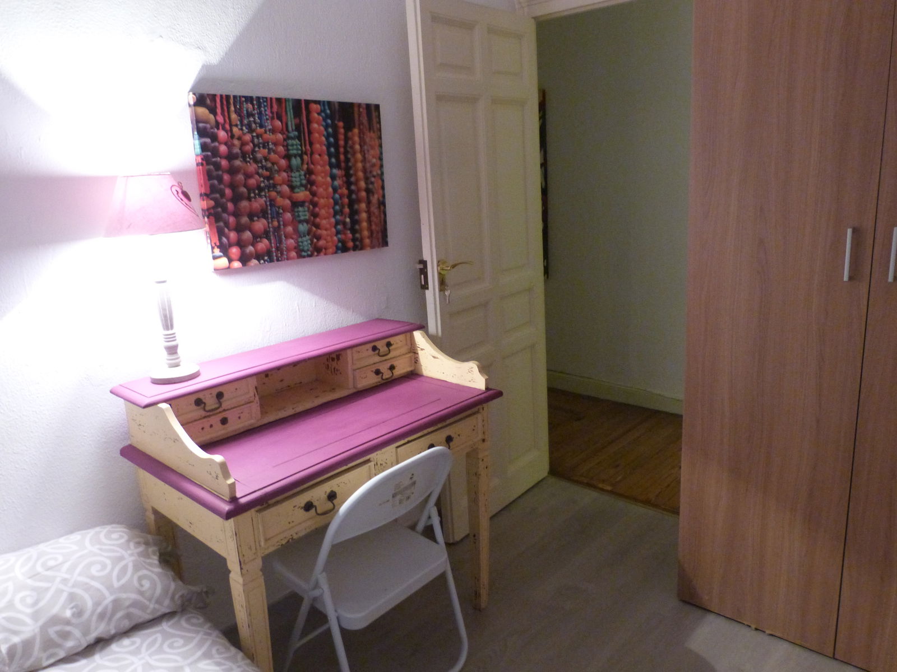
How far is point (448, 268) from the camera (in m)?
2.32
